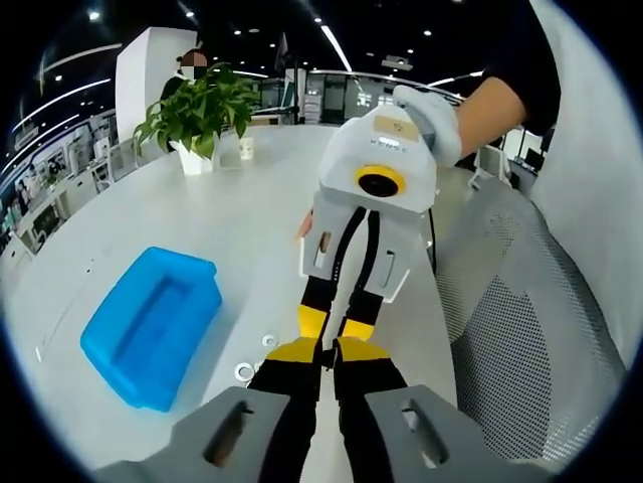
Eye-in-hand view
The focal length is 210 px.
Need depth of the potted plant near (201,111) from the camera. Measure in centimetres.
36.6 cm
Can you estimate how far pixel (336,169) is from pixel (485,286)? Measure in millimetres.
241 mm
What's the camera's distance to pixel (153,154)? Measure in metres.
1.914 m
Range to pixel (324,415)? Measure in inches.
5.2 in
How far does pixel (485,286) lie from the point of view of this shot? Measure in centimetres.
21.0 cm
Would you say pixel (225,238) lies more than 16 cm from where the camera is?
yes
